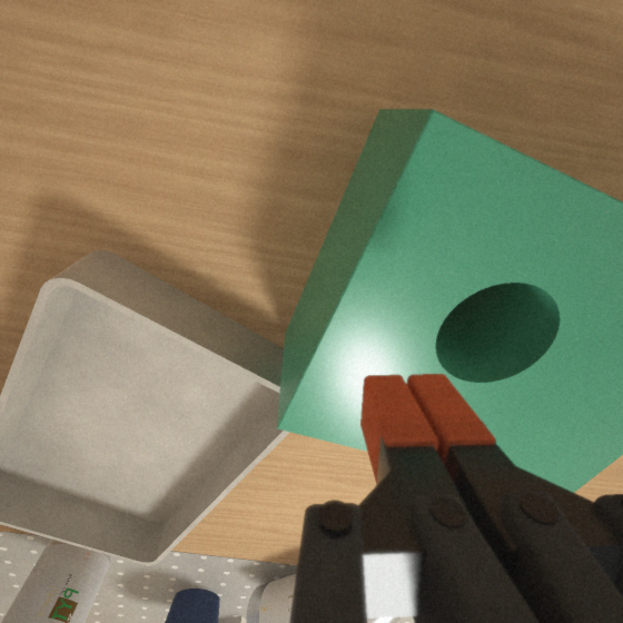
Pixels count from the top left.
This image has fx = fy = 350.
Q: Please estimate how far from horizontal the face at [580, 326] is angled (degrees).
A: 0°
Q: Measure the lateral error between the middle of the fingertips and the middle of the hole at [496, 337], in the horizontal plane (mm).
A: 44 millimeters
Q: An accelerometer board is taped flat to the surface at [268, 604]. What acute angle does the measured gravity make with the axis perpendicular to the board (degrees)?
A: 87°
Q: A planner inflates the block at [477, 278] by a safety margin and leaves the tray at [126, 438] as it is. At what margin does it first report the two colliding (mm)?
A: 10 millimeters
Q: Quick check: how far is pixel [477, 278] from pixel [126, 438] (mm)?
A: 250 millimeters
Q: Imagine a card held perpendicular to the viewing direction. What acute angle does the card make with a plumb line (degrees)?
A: 60°
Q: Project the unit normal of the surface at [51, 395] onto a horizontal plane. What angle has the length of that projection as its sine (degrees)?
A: 0°
